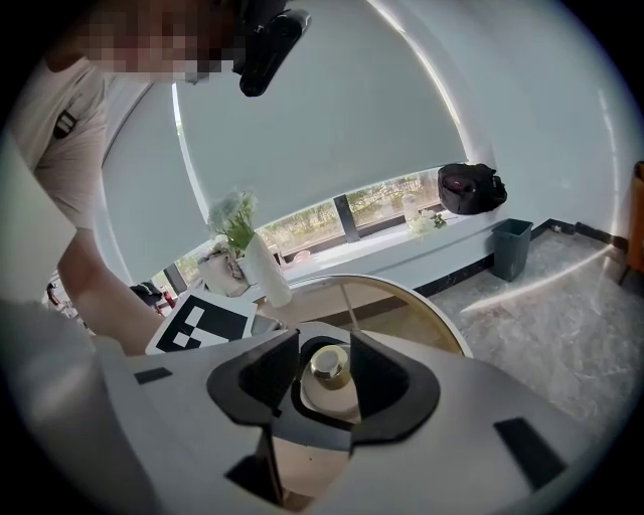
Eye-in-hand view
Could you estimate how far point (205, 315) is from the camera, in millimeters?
93 millimeters

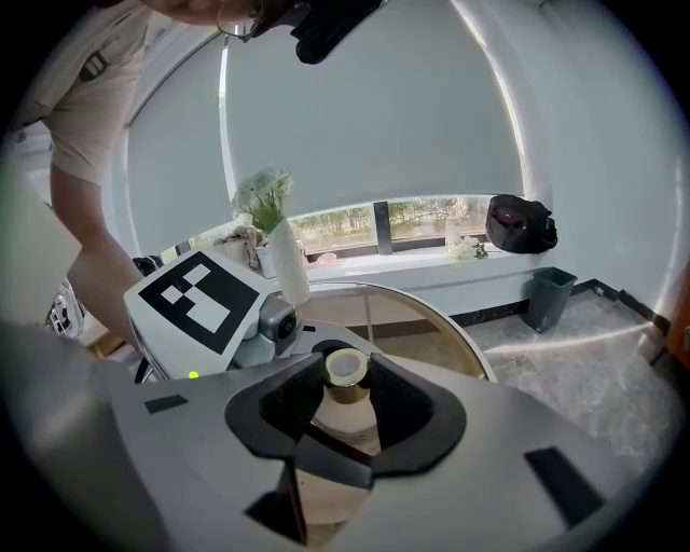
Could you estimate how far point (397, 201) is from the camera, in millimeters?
779 millimeters

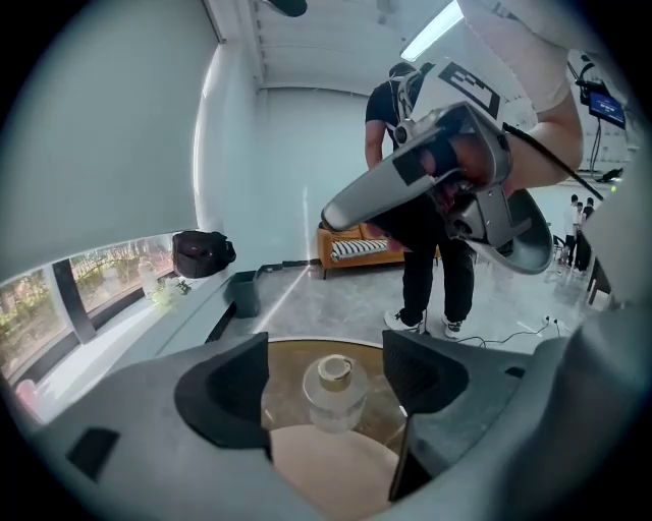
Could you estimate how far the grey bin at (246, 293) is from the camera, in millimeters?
1004 millimeters

